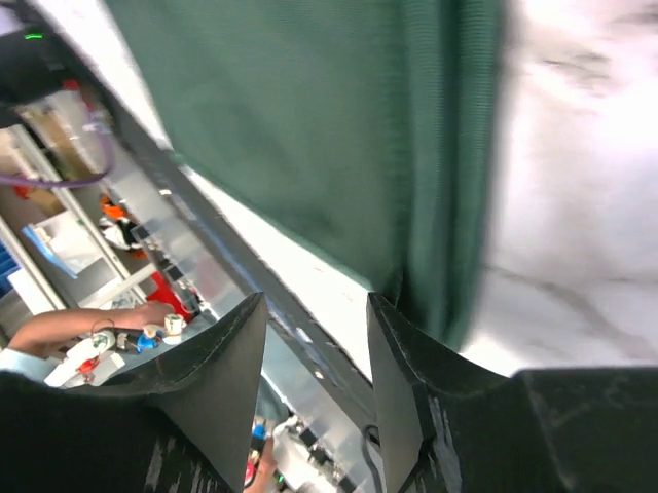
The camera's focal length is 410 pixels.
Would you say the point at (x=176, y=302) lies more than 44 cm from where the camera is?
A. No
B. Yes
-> B
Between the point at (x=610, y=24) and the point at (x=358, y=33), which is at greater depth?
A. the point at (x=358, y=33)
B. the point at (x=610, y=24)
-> A
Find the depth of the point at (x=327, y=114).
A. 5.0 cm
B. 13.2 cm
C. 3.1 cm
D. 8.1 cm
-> B
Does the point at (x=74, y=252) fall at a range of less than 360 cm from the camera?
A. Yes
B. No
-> A
